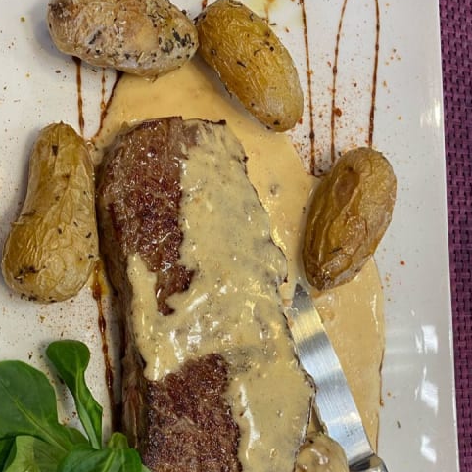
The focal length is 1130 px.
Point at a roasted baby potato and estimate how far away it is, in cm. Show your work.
Pixel: (55, 220)
Edge pixels: (43, 301), (67, 126)
Apparent size = sqrt((67 - 43)^2 + (301 - 126)^2) = 177 px
Physical size ≈ 6.7 cm
Depth = focal length * physical size / apparent size = 1130 * 6.7 / 177 = 42.8 cm
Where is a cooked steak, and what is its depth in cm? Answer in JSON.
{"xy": [200, 326], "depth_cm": 45.0}
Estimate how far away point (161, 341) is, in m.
0.444
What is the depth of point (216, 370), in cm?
45.1
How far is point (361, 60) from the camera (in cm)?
50.8
